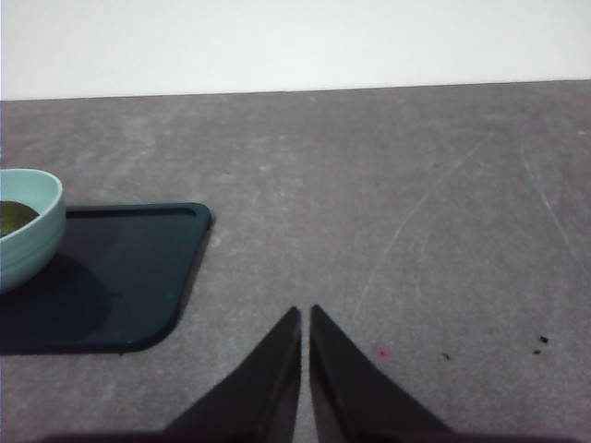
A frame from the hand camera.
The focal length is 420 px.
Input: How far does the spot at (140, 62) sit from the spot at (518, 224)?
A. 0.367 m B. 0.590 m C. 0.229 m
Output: B. 0.590 m
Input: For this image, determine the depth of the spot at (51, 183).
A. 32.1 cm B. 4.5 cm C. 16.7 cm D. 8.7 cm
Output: A. 32.1 cm
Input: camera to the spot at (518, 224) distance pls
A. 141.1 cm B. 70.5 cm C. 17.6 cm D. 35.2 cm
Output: D. 35.2 cm
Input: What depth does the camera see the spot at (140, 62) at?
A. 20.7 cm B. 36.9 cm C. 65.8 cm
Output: C. 65.8 cm
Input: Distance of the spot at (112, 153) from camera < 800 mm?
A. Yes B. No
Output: A. Yes
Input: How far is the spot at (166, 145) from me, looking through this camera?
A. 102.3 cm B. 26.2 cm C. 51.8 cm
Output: C. 51.8 cm
